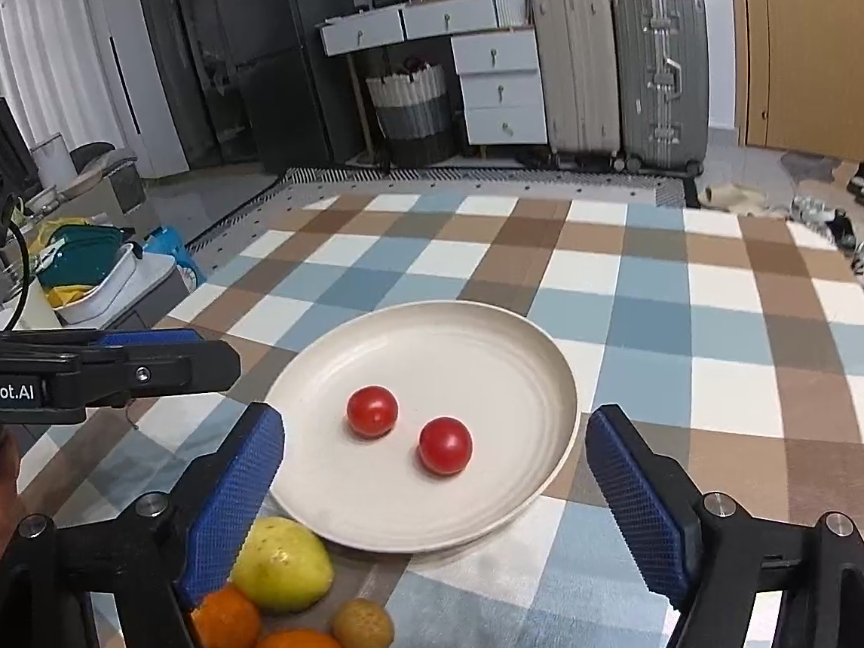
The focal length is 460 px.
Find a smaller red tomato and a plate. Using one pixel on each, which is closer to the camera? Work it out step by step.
Smaller red tomato: at (444, 446), depth ≈ 23.7 cm
Plate: at (478, 363), depth ≈ 31.3 cm
Compare the depths: 23.7 < 31.3
Closer to the camera: smaller red tomato
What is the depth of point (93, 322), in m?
0.669
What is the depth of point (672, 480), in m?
0.081
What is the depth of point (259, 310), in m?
0.430
